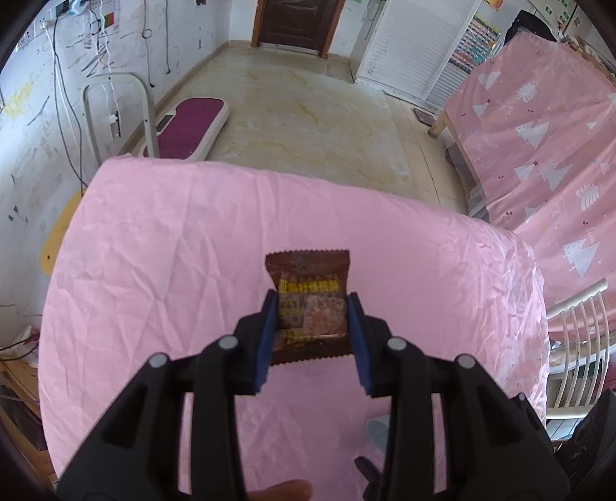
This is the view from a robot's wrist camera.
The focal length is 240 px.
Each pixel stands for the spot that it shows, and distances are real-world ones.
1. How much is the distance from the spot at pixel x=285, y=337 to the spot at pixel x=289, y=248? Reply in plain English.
Looks like 3.0in.
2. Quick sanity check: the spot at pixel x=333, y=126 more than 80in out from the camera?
no
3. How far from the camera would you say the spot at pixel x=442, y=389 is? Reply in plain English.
The camera is 2.4in from the spot at pixel x=442, y=389.
